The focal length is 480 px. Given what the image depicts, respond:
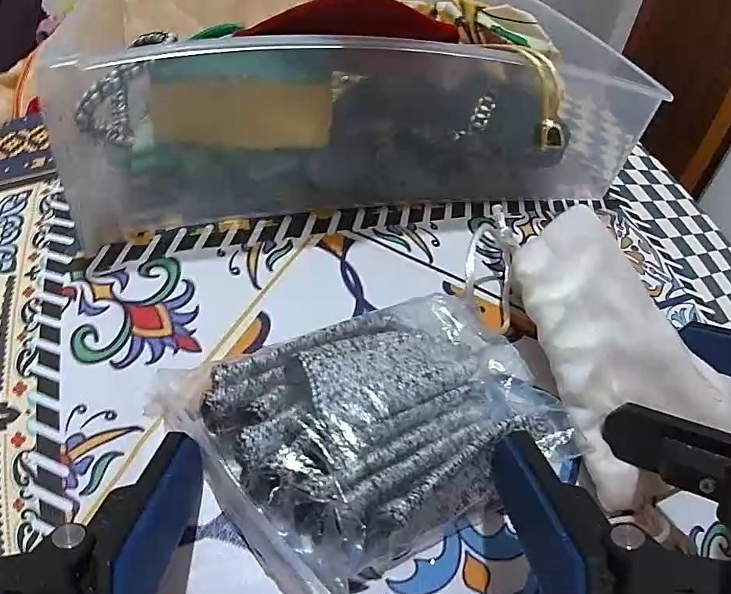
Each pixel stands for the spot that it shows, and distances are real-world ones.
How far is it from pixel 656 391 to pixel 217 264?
153mm

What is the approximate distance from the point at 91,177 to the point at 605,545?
16.8 cm

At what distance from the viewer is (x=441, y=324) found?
0.451 ft

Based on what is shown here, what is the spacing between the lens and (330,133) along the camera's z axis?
158 millimetres

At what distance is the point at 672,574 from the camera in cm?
5.8

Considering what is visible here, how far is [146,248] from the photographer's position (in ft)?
0.538

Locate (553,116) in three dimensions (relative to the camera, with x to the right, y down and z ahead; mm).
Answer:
(70, -68, 162)

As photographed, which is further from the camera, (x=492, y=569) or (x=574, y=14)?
(x=574, y=14)

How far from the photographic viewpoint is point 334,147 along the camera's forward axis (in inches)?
6.43

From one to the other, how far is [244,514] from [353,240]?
0.110 metres

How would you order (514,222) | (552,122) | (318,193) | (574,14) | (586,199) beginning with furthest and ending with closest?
(574,14)
(586,199)
(514,222)
(318,193)
(552,122)

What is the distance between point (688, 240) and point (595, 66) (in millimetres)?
115

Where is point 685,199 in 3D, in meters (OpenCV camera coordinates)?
(0.219, -0.068, 0.272)

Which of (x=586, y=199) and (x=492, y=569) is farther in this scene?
(x=586, y=199)

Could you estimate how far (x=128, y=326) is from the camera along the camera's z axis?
14.1 centimetres

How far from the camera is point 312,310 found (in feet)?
0.518

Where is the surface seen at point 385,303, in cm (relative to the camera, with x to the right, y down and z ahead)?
(0.7, 0.2, 16.5)

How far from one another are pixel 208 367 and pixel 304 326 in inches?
1.36

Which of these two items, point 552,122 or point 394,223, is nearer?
point 552,122

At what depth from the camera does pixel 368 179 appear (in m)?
0.181

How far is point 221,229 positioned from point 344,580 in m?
0.129

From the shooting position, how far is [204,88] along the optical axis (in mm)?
127

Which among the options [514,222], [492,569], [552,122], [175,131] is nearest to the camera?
[492,569]
